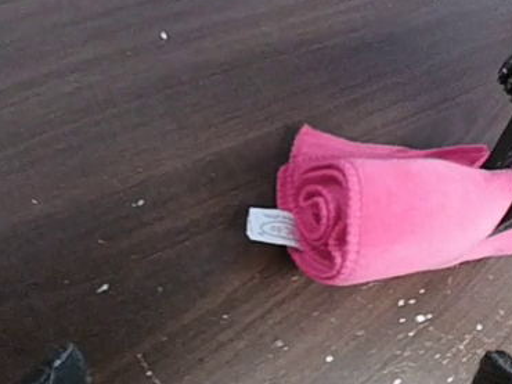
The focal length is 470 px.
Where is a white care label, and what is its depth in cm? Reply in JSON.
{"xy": [271, 226], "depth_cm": 22.7}
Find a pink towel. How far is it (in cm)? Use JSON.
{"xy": [382, 211], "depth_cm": 19.1}
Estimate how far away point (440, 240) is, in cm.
20.4
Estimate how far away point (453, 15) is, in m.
0.399
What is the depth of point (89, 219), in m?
0.215
